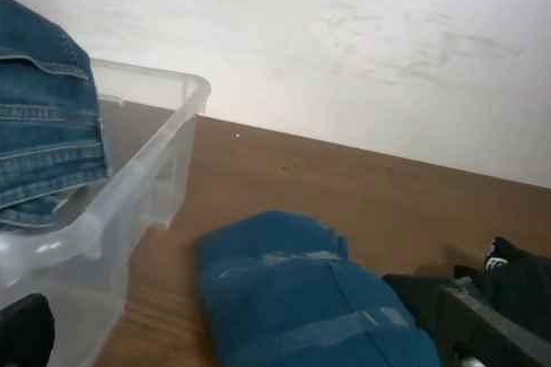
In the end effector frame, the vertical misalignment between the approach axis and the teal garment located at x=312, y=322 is 101 millimeters down.
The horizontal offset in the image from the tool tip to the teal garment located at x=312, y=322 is 51 millimeters to the right.
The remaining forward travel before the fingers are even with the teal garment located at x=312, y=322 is 95 millimeters.
